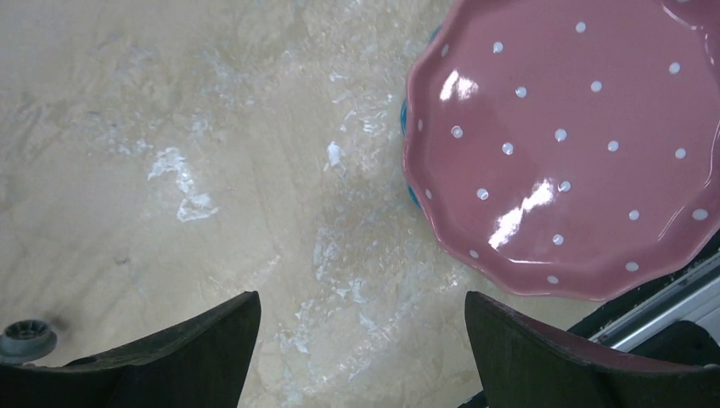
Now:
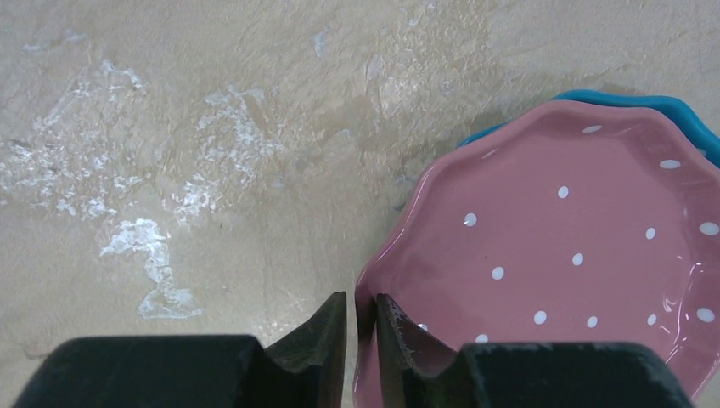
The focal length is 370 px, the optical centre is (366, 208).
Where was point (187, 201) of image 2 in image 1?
[194, 128]
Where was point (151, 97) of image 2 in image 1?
[161, 62]
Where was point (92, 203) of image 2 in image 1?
[138, 143]
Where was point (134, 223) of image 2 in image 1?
[165, 152]
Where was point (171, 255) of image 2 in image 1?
[191, 170]
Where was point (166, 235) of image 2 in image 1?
[185, 156]
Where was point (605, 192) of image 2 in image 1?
[477, 35]
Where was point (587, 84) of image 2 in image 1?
out of view
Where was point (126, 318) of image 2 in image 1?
[170, 223]
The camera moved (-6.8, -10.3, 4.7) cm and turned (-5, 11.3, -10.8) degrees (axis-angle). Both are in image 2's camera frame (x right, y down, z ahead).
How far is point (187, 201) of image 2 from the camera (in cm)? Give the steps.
Match in image 1: (194, 128)
Lens distortion: small
Without the rotation = (194, 128) rotated by (5, -11.3, 10.8) degrees = (114, 38)
Disparity in y = 38 - 201 = -163 px
Pixels from centre = 38 - 208 = -170 px
Depth = (focal length · move down - pixels from centre · move ahead) / disparity = (370 · (-10.3) - (-170) · 4.7) / (-163) = (-3811 - (-799)) / (-163) = -3012 / (-163) = 18.5 cm
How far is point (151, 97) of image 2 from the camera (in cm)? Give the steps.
Match in image 1: (161, 62)
Lens distortion: small
Without the rotation = (161, 62) rotated by (5, -11.3, 10.8) degrees = (82, -52)
Disparity in y = -52 - 97 = -149 px
Pixels from centre = -52 - 208 = -260 px
Depth = (focal length · move down - pixels from centre · move ahead) / disparity = (370 · (-10.3) - (-260) · 4.7) / (-149) = (-3811 - (-1222)) / (-149) = -2589 / (-149) = 17.4 cm
